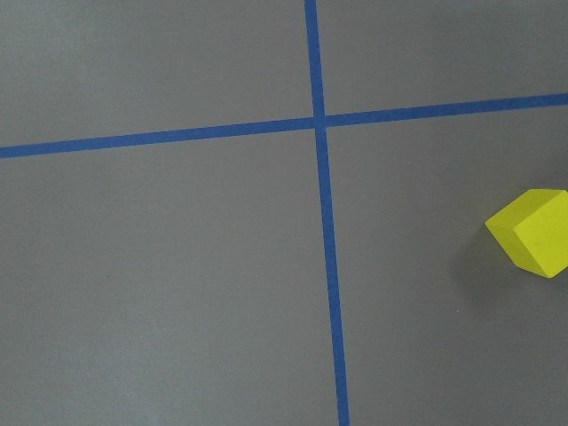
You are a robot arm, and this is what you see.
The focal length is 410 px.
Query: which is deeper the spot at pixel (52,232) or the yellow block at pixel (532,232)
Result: spot at pixel (52,232)
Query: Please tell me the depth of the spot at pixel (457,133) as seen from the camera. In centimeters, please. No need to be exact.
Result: 36
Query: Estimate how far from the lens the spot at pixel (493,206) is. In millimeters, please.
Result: 364
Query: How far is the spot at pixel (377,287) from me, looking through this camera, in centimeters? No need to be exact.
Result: 37
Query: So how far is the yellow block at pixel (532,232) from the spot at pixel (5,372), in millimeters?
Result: 490
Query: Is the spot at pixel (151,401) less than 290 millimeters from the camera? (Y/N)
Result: N.
